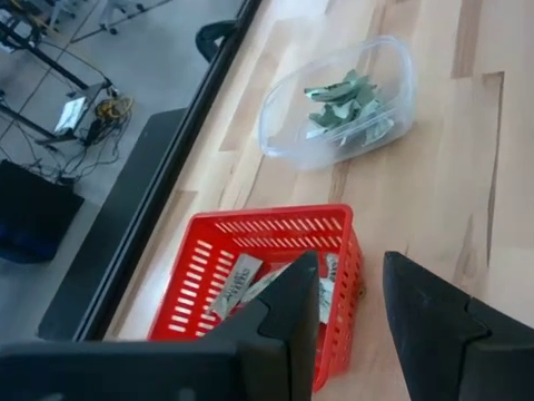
### distance from camera to the red basket at [273, 234]? (Unit: m)
0.290

### In image terms, is the red basket at [273, 234] left of the end effector? True or false?
true

